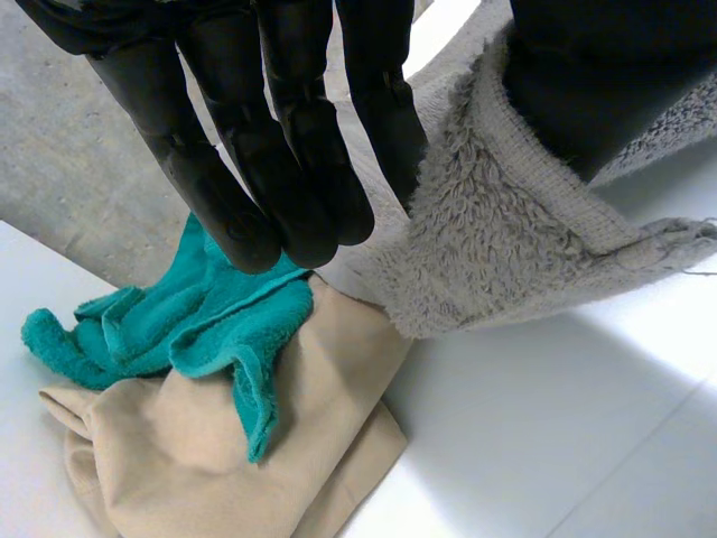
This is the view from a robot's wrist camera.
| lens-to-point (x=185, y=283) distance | 15 inches |
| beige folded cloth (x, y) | (x=225, y=460) |
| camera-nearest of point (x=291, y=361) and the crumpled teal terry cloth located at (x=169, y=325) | point (x=291, y=361) |
